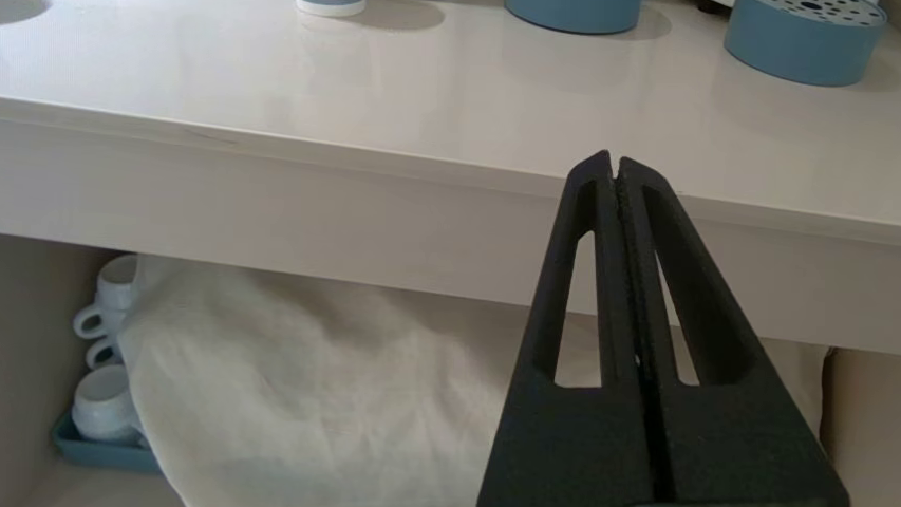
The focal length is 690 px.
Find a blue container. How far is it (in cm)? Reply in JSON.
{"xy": [805, 29], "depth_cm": 52.0}
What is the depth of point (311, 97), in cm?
41.8
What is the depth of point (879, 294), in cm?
41.2
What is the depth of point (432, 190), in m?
0.39
